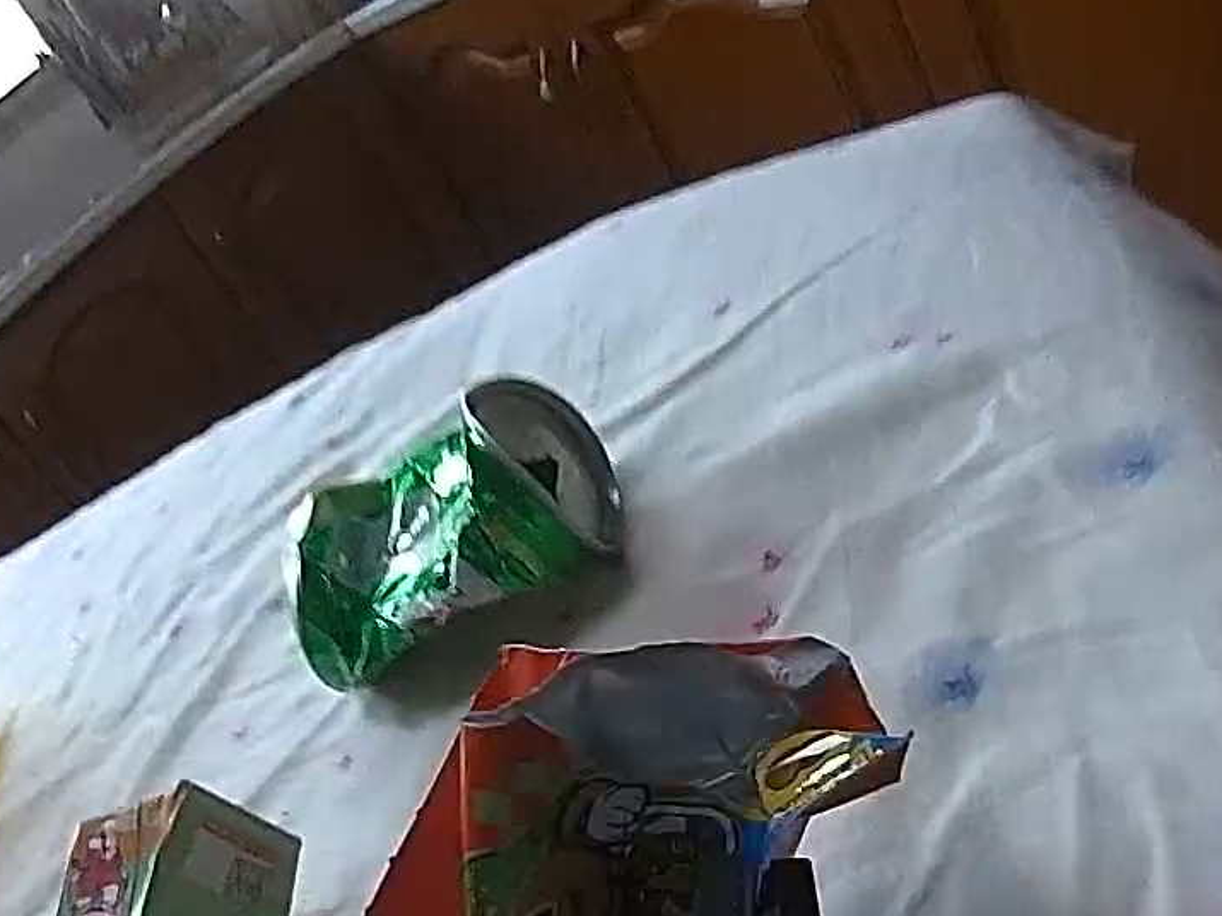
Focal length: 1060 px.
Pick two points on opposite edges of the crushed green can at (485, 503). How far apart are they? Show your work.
Real size ≈ 8.8 cm
Edges: (293, 597), (601, 447)
Size in the image = √((601 − 293)² + (597 − 447)²) = 343 px
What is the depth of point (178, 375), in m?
1.23
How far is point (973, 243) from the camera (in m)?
0.28
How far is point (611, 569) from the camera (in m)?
0.26
